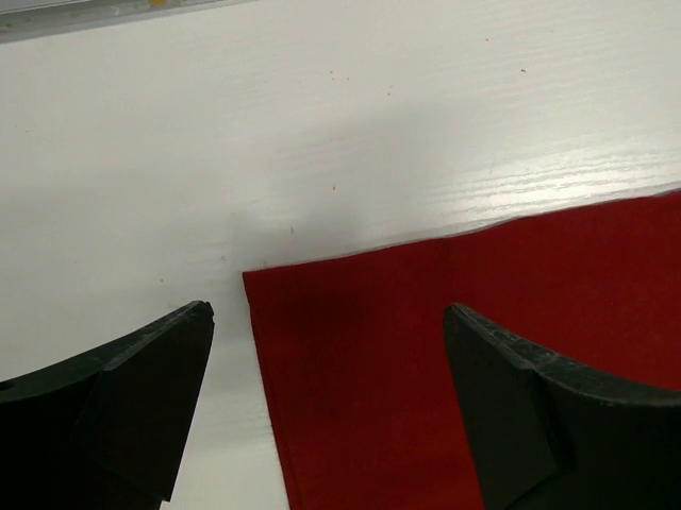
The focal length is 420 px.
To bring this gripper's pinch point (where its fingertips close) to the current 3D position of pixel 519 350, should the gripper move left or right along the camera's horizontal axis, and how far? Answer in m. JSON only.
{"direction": "right", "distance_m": 0.046}

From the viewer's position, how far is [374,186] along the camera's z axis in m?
0.20

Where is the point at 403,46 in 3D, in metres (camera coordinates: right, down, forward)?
(0.028, -0.099, 0.190)

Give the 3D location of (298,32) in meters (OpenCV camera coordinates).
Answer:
(-0.020, -0.104, 0.188)

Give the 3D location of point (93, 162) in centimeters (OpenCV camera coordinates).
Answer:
(-11.6, -4.6, 19.1)

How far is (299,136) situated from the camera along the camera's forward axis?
193mm

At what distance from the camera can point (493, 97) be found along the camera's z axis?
0.19 metres

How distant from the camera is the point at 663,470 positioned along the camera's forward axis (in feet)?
0.17

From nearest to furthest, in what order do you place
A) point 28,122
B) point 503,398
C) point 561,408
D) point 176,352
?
point 561,408
point 503,398
point 176,352
point 28,122

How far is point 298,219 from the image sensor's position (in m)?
0.20

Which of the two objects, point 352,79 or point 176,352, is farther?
point 352,79

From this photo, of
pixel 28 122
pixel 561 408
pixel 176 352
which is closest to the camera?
pixel 561 408

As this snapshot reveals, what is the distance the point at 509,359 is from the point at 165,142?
0.17 metres

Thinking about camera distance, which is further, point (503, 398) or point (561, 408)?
point (503, 398)

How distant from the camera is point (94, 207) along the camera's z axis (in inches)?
7.59

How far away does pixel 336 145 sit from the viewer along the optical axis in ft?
0.64

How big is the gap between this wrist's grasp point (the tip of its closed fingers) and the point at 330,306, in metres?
0.05

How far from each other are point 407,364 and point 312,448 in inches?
2.50

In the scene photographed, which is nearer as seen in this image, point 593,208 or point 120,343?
point 120,343

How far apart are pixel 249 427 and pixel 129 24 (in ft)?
0.65

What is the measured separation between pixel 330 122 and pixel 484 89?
0.243 feet

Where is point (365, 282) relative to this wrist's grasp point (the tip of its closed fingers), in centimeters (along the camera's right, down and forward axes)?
(1.6, -0.6, 5.1)

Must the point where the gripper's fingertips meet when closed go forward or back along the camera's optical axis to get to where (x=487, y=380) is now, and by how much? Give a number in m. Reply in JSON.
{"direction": "back", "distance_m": 0.046}

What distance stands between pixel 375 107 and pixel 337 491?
0.622 feet

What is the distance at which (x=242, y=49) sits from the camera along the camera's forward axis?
18.8cm

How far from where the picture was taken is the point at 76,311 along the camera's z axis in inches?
7.78

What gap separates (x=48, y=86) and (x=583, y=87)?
0.25 meters
